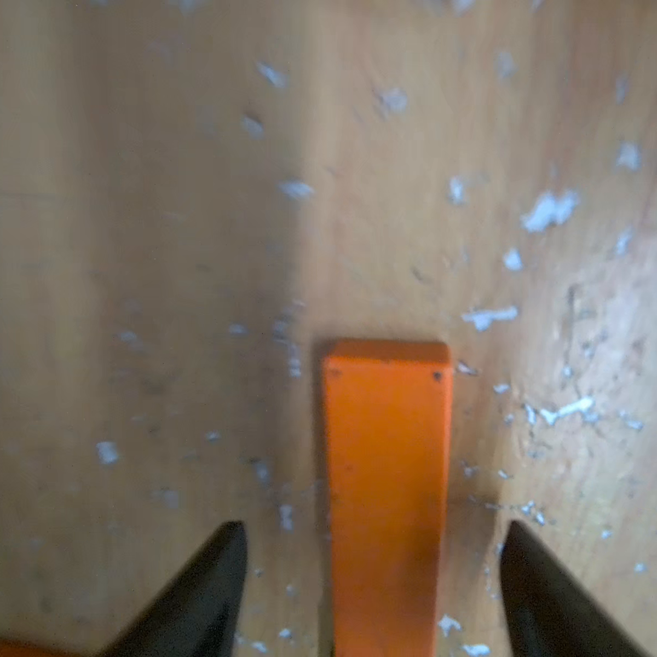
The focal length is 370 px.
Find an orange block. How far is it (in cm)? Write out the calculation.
Pixel: (387, 381)
Edge pixels: (330, 498), (446, 498)
Span in pixels = 446 - 330 = 116 px
Physical span ≈ 2.8 cm
Depth = focal length * physical span / span in pixels = 370 * 2.8 / 116 = 8.9 cm
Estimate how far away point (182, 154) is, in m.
0.088
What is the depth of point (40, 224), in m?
0.099
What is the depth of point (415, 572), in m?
0.096
